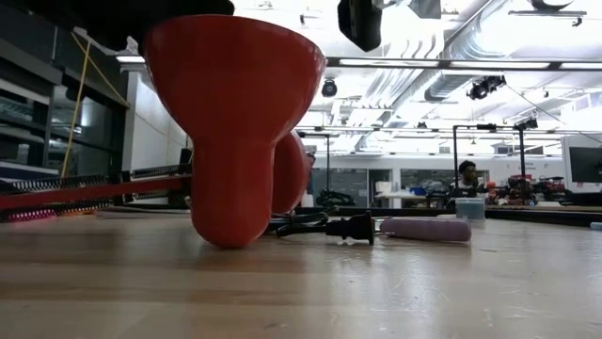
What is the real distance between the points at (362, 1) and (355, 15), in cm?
1.3
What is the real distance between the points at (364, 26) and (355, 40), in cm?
2.9
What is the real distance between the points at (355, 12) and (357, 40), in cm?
2.5
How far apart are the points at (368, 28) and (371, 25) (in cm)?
0.3
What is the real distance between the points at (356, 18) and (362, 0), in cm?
1.6
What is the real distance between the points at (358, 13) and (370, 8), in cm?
2.4
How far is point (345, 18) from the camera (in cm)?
32.4
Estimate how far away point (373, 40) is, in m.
0.29
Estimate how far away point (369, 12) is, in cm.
27.0
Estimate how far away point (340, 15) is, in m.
0.32
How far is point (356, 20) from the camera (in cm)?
29.7
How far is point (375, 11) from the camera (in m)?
0.27
